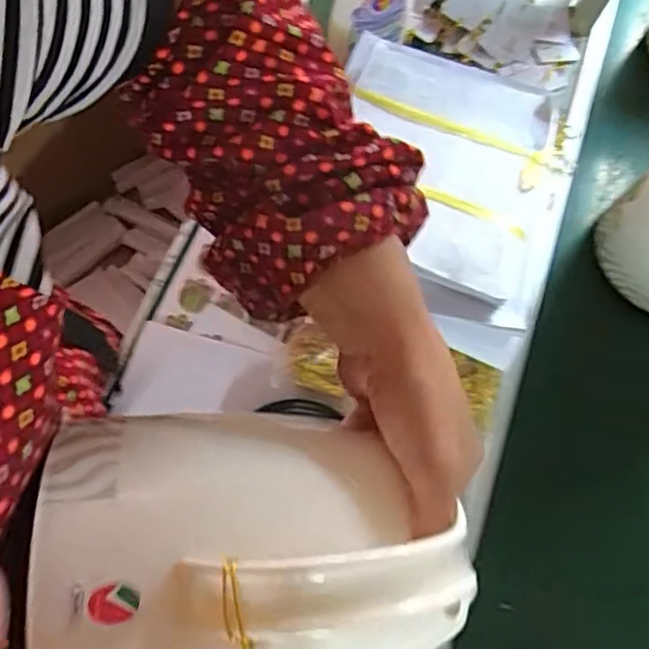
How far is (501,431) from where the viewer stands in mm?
659

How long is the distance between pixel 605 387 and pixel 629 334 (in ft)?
0.202

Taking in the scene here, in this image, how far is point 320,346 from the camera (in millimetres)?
587

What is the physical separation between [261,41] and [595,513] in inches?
20.87

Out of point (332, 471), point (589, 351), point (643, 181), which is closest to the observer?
point (332, 471)

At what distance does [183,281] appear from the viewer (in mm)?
642

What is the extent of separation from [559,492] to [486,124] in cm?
34.9

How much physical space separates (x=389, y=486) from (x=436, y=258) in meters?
0.257

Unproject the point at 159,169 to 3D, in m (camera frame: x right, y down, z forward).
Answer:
(-0.334, -0.317, 1.283)

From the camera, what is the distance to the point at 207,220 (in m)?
0.348

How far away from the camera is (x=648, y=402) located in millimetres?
671

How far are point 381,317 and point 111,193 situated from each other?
1.150 meters

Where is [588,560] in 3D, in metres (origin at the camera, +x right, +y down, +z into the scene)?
(0.229, 0.201, 0.627)

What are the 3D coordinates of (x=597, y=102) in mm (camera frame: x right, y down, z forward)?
(321, -264, 764)

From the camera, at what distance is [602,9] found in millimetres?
691

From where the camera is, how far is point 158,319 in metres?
0.644

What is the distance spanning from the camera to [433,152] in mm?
618

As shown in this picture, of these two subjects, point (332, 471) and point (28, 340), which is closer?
point (28, 340)

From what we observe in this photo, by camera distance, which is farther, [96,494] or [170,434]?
[170,434]

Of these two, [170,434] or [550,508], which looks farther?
[550,508]

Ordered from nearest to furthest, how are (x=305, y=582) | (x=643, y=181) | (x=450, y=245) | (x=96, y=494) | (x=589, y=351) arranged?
(x=305, y=582) < (x=96, y=494) < (x=450, y=245) < (x=643, y=181) < (x=589, y=351)

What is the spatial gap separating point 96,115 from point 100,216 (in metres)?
0.206

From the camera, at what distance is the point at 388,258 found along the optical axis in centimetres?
32.6
